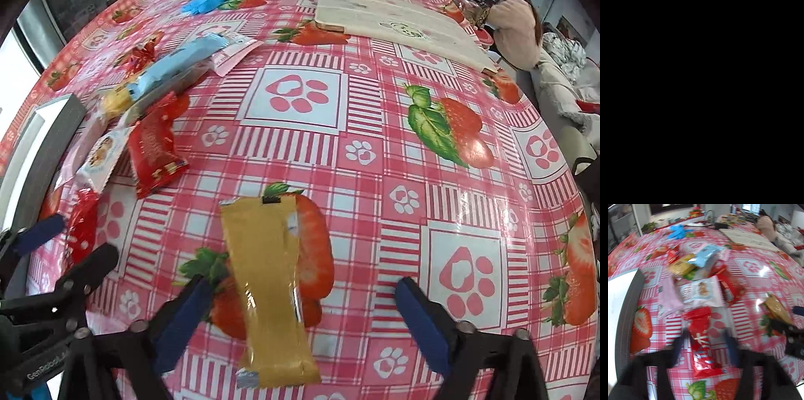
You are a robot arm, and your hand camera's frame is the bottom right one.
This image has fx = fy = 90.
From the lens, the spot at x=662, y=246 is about 256 millimetres away.
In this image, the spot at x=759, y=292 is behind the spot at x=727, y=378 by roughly 69 millimetres.
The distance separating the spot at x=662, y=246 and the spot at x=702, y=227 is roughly 269 millimetres.
